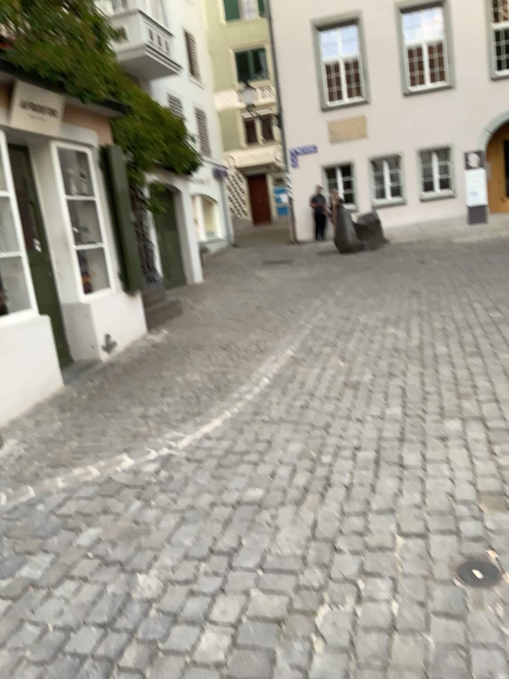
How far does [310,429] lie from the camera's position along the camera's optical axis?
12.1 feet

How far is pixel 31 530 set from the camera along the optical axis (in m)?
2.85

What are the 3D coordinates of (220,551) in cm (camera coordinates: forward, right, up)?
(248, -16, -94)

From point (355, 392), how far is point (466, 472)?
1.44 meters

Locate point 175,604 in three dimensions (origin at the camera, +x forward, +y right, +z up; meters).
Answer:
(2.18, -0.31, -1.03)

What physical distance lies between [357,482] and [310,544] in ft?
1.85

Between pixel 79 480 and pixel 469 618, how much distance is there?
2261mm

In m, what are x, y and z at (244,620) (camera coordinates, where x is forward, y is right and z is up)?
(2.06, -0.04, -1.03)

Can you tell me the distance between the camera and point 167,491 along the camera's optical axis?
3096 mm

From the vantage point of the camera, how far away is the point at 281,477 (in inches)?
121

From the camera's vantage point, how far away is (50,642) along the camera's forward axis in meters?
2.07

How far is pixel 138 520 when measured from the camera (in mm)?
2824

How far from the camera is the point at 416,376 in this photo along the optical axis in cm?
445

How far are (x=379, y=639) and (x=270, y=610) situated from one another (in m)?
0.41

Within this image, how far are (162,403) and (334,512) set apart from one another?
2.25 meters

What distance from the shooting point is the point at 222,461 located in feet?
11.1

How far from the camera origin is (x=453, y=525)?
245 centimetres
